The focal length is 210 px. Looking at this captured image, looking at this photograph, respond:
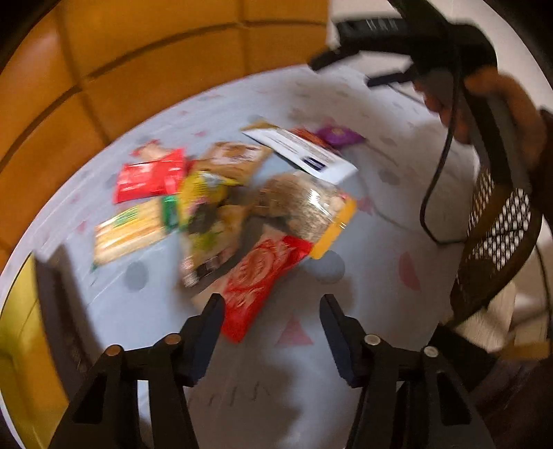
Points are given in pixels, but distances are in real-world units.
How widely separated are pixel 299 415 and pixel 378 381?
0.325ft

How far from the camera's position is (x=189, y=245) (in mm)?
161

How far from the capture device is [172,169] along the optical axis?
0.20 meters

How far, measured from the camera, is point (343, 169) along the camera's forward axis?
0.21 m

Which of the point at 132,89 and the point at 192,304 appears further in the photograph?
the point at 132,89

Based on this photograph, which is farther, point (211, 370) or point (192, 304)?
point (192, 304)

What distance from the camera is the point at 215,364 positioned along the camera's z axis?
0.13 m

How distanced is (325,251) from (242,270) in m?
0.07

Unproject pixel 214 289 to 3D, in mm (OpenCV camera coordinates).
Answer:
(-44, 37, 156)

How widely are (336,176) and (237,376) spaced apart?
0.649 ft

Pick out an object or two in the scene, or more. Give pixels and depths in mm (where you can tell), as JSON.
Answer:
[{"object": "white sachet", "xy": [304, 154], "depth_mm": 225}, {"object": "dark mesh-backed chair", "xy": [501, 235]}, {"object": "red packet", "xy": [263, 276], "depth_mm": 143}, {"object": "black cable", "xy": [438, 172]}]

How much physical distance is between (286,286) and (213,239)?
6.6cm

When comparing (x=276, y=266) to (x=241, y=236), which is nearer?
(x=276, y=266)

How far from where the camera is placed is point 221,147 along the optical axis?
22.6 centimetres

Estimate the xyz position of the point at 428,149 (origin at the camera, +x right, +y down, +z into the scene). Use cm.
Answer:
(27.0, -16.0, 26.8)

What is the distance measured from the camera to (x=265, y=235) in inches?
7.19

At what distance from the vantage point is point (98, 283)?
0.522ft

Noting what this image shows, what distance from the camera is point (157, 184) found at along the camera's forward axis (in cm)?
19.6
